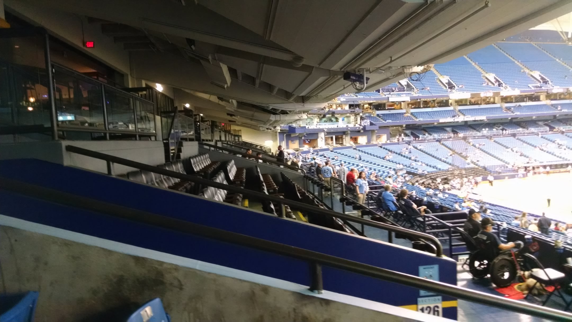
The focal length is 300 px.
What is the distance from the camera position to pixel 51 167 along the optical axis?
217 cm

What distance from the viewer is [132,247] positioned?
1532 mm

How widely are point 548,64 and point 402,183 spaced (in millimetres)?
34458

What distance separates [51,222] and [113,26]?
5.08 m

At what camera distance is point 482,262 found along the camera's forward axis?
16.1 ft

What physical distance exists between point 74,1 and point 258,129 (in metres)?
25.2

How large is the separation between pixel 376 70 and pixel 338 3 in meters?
2.41

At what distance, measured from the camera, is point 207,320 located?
1.51m

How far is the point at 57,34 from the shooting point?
14.9 feet

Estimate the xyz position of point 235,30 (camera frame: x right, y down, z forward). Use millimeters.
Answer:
(-626, -1606, 3729)

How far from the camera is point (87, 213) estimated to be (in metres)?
2.15

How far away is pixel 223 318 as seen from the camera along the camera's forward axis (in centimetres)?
151

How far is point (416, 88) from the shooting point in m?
36.2

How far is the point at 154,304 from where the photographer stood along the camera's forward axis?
55.6 inches

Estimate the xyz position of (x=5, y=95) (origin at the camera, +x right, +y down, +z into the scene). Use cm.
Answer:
(-205, -48, 221)

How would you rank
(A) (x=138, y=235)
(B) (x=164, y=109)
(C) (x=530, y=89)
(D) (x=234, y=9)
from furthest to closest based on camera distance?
(C) (x=530, y=89) > (B) (x=164, y=109) > (D) (x=234, y=9) > (A) (x=138, y=235)

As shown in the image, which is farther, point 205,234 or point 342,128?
point 342,128

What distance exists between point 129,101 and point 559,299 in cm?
703

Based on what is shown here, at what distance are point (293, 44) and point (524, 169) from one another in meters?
30.4

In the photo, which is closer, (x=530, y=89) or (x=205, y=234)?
(x=205, y=234)

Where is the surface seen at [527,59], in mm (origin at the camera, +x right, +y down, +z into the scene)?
(29959, -12539, 37500)

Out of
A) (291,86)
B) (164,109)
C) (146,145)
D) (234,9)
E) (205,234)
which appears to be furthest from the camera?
(164,109)

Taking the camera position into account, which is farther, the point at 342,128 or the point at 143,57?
the point at 342,128
